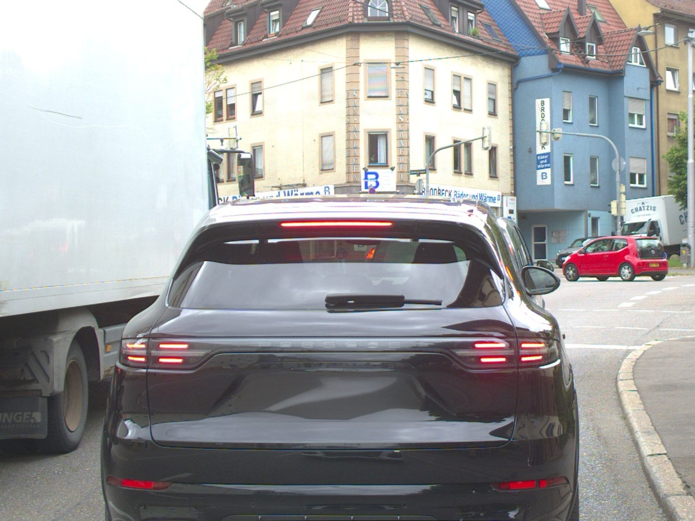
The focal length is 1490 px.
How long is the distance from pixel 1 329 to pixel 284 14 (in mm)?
66175

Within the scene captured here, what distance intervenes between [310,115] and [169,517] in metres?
67.2

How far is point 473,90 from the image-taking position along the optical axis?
73.8 meters

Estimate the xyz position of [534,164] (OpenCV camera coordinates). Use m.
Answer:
(9.89, -5.05, 78.37)

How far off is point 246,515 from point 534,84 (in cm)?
7434

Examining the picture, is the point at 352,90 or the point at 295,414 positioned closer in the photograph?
the point at 295,414

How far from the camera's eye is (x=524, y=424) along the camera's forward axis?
552cm

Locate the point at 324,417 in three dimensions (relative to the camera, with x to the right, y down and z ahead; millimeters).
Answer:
(-87, 580, 5534)

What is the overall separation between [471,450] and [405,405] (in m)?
0.31

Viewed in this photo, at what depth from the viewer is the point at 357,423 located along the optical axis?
5537mm

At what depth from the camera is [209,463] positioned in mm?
5661

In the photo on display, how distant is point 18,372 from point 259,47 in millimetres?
67176

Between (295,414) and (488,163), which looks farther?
(488,163)

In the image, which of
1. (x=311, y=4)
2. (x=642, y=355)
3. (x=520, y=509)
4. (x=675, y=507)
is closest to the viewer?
(x=520, y=509)

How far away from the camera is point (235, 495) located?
18.3ft

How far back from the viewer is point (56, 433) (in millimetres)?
9188

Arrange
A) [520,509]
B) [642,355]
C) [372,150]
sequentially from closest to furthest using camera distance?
1. [520,509]
2. [642,355]
3. [372,150]

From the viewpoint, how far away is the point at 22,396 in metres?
9.02

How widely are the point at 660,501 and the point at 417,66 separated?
61704 mm

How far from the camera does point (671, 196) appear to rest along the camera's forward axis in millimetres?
76154

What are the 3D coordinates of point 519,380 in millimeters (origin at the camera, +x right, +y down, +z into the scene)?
(647, 448, 5599)

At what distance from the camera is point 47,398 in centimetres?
902

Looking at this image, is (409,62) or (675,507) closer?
(675,507)
